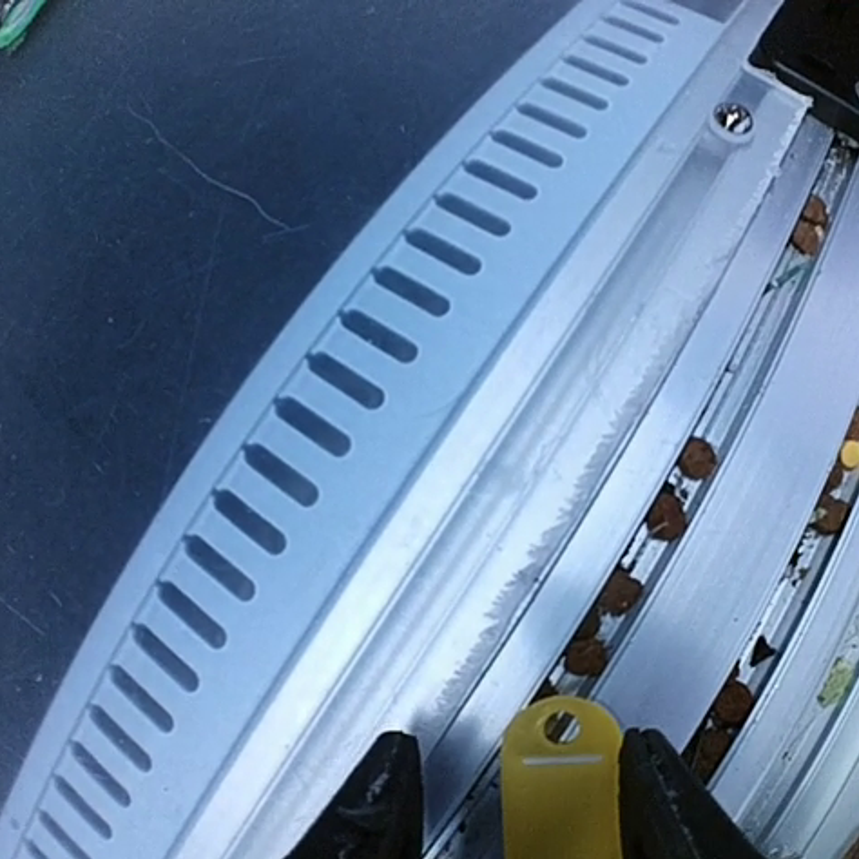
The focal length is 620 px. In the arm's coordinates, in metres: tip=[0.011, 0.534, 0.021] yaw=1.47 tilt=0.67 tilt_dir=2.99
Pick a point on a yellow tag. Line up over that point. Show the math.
Yellow tag: pixel (559, 780)
Spot straight below the gripper: (522, 760)
Error right in the image ≈ 0.006 m
Error up in the image ≈ -0.003 m
Image right, in the arm's axes = (cos(yaw), sin(yaw)) = (cos(1.47), sin(1.47)) = (0.101, 0.995)
Image up, in the arm's axes = (-sin(yaw), cos(yaw)) = (-0.995, 0.101)
Move = error right · image right + error up · image up = 0.006 · (0.101, 0.995) + (-0.003) · (-0.995, 0.101) = (0.004, 0.006) m
Target = tip + move = (0.011, 0.534) + (0.004, 0.006) = (0.015, 0.540) m
Length of the move = √(0.004² + 0.006²) = 0.007 m
Lined up before the move (within 0.02 m)? 0.007 < 0.02, so yes
